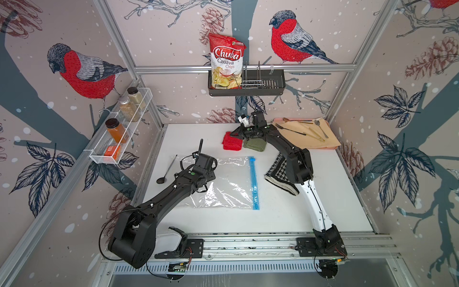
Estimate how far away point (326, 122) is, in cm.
122.6
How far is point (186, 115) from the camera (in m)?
1.242
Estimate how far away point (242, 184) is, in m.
0.891
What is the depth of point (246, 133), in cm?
94.0
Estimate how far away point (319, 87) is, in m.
1.104
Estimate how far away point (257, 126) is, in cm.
88.5
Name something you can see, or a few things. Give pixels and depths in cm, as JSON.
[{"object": "beige tongs", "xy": [320, 137], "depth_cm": 114.5}, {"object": "gold spoon", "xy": [285, 119], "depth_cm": 124.7}, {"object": "silver spoon", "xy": [317, 122], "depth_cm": 122.8}, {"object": "pink tray", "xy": [282, 119], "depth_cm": 125.0}]
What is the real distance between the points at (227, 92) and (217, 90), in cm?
5.5
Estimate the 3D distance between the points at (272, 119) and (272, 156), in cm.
33.3
